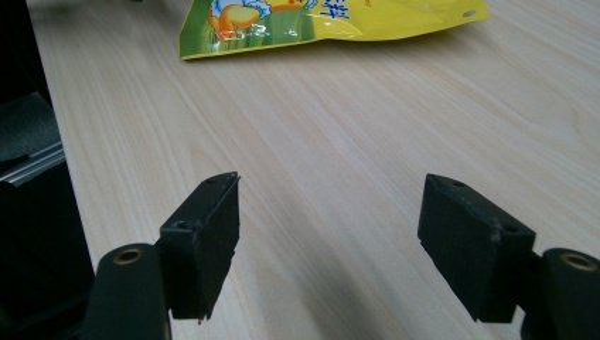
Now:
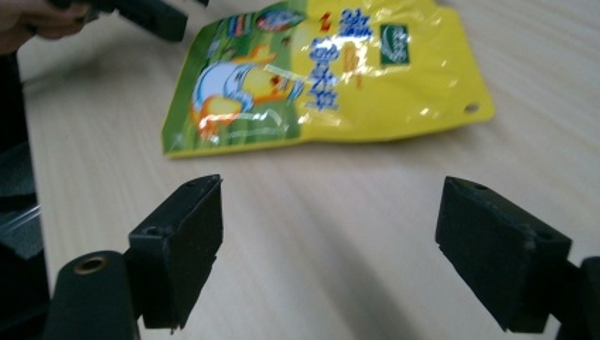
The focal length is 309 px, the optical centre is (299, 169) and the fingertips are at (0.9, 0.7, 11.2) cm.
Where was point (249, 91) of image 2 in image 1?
[267, 2]
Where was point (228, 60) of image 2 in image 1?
out of view
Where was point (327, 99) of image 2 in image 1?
[339, 11]
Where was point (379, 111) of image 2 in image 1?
[386, 20]
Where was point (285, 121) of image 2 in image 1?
[300, 26]
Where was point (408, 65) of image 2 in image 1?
out of view
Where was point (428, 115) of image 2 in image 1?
[429, 20]
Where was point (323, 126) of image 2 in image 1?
[335, 31]
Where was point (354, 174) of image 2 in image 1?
[361, 74]
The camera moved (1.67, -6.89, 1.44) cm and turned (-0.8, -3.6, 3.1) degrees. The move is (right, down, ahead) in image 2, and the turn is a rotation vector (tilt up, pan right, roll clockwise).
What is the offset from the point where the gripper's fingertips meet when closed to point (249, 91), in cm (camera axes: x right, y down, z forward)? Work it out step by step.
Same point in image 1: (267, 2)
Lens distortion: small
Without the rotation = (267, 2) rotated by (0.8, 3.6, -3.1) degrees = (277, -1)
Disparity in y = -1 − 91 = -92 px
Pixels from centre = -1 − 169 = -170 px
Depth = (focal length × move down − pixels from centre × move ahead) ÷ disparity = (309 × (-6.89) − (-170) × 1.44) ÷ (-92) = (-2129.01 − (-244.8)) ÷ (-92) = -1884.21 ÷ (-92) = 20.5 cm
Right of the camera = (x − centre x) × depth ÷ focal length = (249 − 299) × 20.5 ÷ 309 = -3.3 cm
Down from the camera = (y − centre y) × depth ÷ focal length = (91 − 169) × 20.5 ÷ 309 = -5.2 cm
From the fingertips = (right, down, depth) − fingertips = (-3.3, -5.2, 20.5) − (0.9, 0.7, 11.2) = (-4.2, -5.9, 9.3) cm
If I closed now, would that point be between the fingertips? no
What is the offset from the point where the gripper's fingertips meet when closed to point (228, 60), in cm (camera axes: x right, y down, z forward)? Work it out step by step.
Same point in image 1: out of view, so can't triangulate
Depth ≈ 21.6 cm
Right of the camera = (x − centre x) × depth ÷ focal length = (228 − 299) × 21.6 ÷ 309 = -5.0 cm
Down from the camera = (y − centre y) × depth ÷ focal length = (60 − 169) × 21.6 ÷ 309 = -7.6 cm
From the fingertips = (right, down, depth) − fingertips = (-5.0, -7.6, 21.6) − (0.9, 0.7, 11.2) = (-5.9, -8.3, 10.4) cm
If I closed now, would that point be between the fingertips? no
